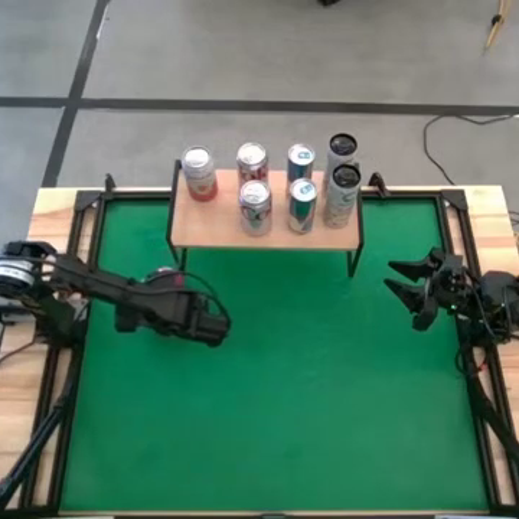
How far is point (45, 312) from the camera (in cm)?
82.2
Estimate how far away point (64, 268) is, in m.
0.673
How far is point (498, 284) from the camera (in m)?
0.775
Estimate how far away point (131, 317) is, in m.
0.904
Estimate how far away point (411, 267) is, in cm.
90.2
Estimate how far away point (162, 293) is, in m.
0.750
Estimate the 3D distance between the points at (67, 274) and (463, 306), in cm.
68.5
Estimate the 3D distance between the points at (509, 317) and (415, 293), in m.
0.167
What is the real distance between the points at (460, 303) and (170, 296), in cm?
52.6
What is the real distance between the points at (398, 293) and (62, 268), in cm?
58.8
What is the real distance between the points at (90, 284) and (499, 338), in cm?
77.3
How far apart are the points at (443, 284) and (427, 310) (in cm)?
7.0
